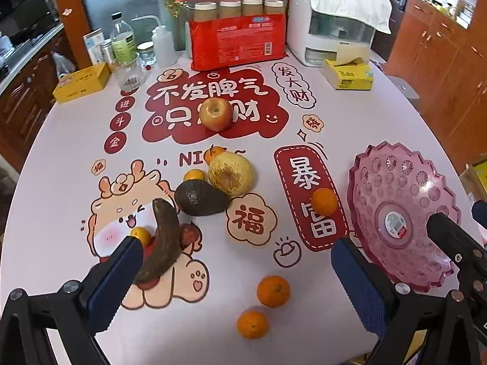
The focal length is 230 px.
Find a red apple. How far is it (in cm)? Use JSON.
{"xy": [214, 114], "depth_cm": 42.3}
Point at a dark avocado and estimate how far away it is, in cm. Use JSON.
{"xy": [200, 198], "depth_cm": 32.6}
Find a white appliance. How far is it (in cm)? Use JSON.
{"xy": [332, 23], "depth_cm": 48.6}
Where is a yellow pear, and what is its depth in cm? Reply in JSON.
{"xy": [229, 171], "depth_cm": 33.2}
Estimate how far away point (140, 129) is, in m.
0.47
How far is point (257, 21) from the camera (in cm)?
50.8
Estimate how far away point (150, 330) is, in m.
0.25
